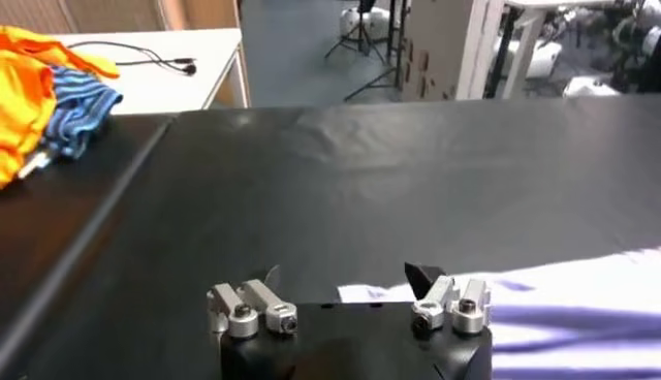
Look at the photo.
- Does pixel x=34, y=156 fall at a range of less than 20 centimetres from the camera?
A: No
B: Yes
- A
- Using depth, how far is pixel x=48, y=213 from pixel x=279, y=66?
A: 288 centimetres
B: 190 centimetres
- A
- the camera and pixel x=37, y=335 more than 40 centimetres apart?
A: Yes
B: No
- B
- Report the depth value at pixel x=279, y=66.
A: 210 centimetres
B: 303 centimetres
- B
